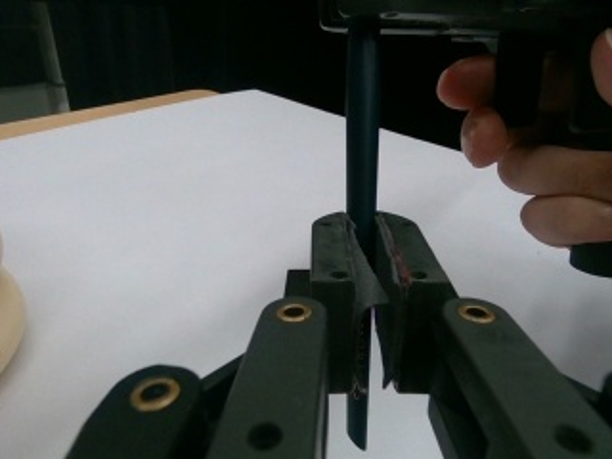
Input: Could you estimate how much farther the point at [14, 261] is from the camera than the point at [480, 106] in inches? Format: JSON
Output: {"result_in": 3.1}
Input: Could you estimate how much farther the point at [201, 270] is from the camera than the point at [272, 354] in inches? Format: JSON
Output: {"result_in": 6.8}
Input: Could you estimate how much farther the point at [134, 306] is from the camera than the point at [368, 228] in inches? Format: JSON
Output: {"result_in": 4.0}
Input: the depth at the point at [435, 303] in inches? Format: JSON
Output: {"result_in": 3.0}
Input: Please estimate how far the point at [14, 261] lies from the point at [201, 270]. Give it in inches. Format: JSON
Output: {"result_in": 3.9}
Input: Between the point at [134, 306] and the point at [368, 228], what's the distance in inches? Format: JSON
Output: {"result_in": 5.8}
Input: Now find how far the point at [435, 303] is from the point at [480, 106]. Give it in inches. Format: JSON
Output: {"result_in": 3.9}
